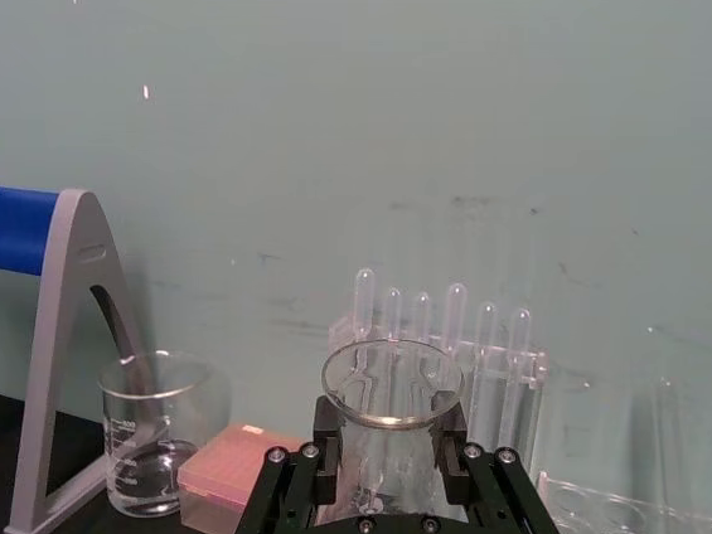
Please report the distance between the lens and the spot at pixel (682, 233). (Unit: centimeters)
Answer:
around 33.8 cm
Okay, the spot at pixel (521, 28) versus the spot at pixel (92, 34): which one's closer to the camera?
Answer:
the spot at pixel (521, 28)
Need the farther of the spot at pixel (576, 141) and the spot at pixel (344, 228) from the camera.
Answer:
the spot at pixel (344, 228)
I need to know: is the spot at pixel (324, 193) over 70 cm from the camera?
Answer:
no
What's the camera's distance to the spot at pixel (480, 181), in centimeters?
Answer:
around 37.6 cm
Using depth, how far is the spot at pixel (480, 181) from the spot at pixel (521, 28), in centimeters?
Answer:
around 11.2 cm
